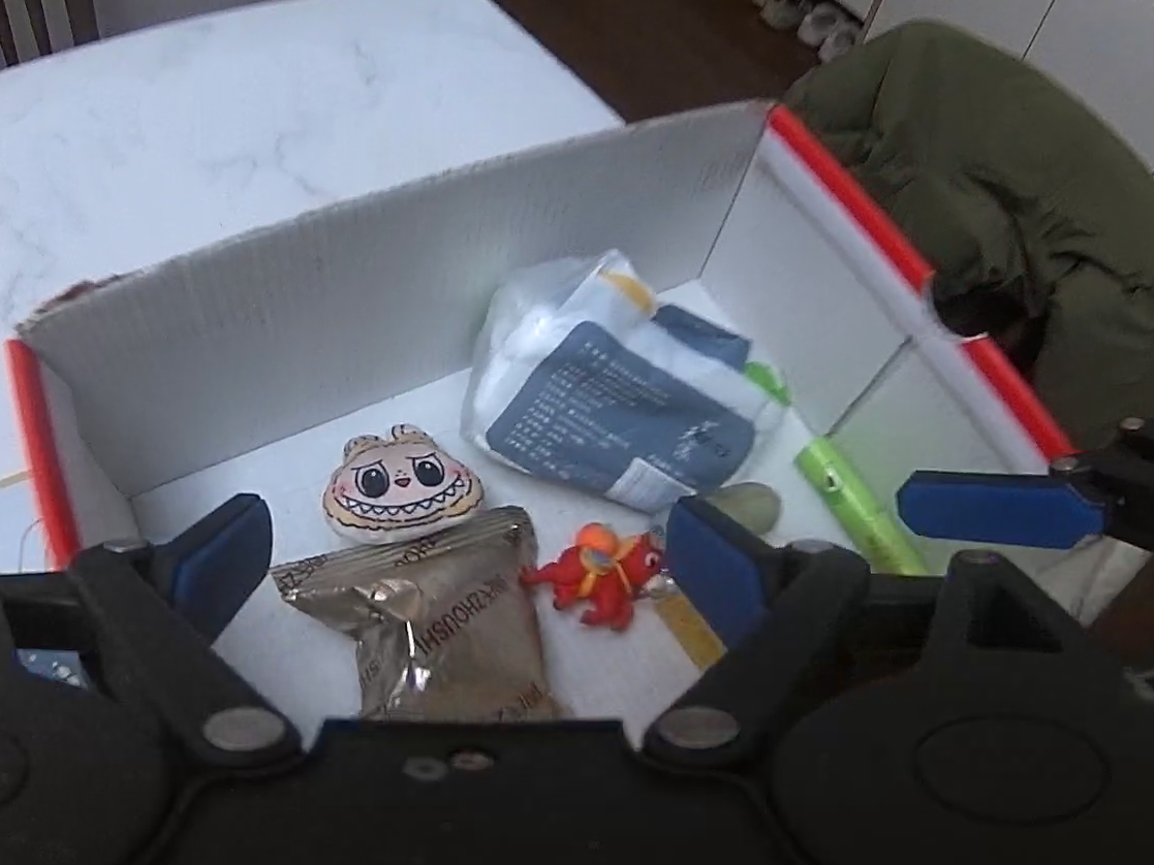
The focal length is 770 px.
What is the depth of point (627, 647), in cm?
25.8
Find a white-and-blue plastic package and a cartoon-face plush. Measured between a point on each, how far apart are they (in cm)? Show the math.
White-and-blue plastic package: at (614, 386), depth ≈ 26.1 cm
Cartoon-face plush: at (403, 486), depth ≈ 25.0 cm
Gap across the image ≈ 7.8 cm
Depth gap = 26.1 − 25.0 = 1.1 cm
Distance = √(gap across the image² + depth gap²) = √(7.8² + 1.1²) = 7.9 cm
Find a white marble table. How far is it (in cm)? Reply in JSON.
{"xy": [75, 159], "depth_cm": 37.8}
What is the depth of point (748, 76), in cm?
182.3
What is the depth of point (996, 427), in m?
0.222
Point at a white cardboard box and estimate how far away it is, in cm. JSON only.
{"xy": [386, 287], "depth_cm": 25.8}
